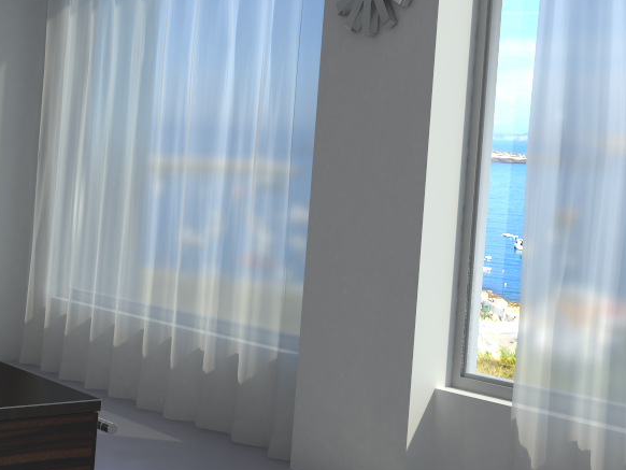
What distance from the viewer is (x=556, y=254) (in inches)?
137

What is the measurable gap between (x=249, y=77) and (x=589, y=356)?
2.52 metres

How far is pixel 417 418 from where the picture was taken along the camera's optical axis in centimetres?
401

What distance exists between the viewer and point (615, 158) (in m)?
3.34

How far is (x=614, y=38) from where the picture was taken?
11.1 feet

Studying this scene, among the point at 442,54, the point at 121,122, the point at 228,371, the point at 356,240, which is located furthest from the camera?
the point at 121,122

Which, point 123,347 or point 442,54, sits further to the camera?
point 123,347

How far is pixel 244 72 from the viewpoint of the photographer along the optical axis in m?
5.12

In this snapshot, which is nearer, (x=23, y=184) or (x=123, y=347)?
(x=123, y=347)

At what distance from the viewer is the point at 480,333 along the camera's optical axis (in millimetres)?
4052

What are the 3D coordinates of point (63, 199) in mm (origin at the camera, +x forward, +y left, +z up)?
(6643, 1672, 242)

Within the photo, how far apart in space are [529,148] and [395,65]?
2.59 ft

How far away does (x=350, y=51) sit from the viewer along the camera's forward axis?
436 centimetres

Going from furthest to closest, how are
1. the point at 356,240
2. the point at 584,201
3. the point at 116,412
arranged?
1. the point at 116,412
2. the point at 356,240
3. the point at 584,201

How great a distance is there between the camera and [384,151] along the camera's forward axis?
4156 mm

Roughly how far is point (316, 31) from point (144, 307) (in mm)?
2137

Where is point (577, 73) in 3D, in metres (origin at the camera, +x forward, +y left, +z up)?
(3.47, -0.98, 0.60)

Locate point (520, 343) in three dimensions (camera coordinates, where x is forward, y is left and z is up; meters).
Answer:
(3.70, -0.81, -0.43)

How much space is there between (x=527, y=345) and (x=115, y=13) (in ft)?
12.4

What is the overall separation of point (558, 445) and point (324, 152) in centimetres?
175

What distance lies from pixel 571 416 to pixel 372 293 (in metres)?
1.07

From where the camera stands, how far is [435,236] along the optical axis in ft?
13.2
